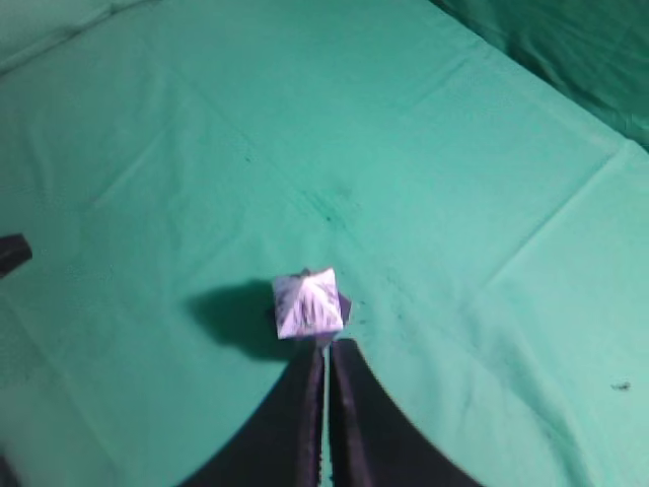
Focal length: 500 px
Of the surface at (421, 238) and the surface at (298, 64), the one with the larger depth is the surface at (298, 64).
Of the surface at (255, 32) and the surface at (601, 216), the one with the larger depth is the surface at (255, 32).
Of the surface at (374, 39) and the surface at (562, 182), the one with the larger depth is the surface at (374, 39).
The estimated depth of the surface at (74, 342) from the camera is 509 millimetres.
